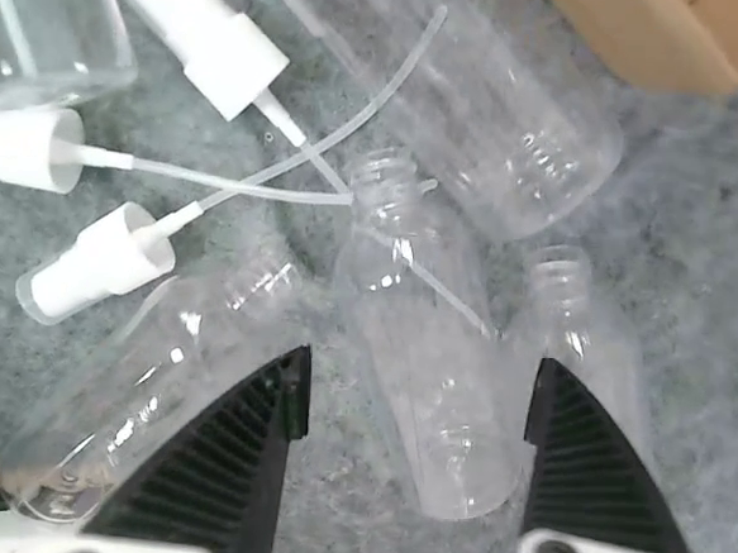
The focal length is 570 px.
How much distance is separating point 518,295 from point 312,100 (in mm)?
92

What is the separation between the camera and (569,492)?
0.090 m

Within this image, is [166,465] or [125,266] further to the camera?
[125,266]

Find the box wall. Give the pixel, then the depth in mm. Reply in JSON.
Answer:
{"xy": [639, 25], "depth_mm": 130}

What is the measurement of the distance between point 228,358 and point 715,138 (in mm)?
172

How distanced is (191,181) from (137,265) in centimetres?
3.1

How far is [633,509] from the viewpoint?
0.086m

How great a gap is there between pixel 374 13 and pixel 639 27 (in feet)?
0.233

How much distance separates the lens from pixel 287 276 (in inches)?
7.37

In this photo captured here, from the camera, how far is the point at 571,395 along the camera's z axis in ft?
0.378

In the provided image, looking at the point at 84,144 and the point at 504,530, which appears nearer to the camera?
the point at 84,144

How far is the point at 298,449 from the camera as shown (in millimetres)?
212

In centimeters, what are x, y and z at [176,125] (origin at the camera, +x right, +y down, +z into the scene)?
(-5.7, -4.5, 17.0)

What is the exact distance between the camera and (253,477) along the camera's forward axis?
96 millimetres

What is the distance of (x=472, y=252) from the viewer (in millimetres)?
187

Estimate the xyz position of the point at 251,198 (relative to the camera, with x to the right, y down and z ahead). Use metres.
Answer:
(-0.037, -0.024, 0.178)

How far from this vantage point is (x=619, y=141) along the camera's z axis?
0.176 meters
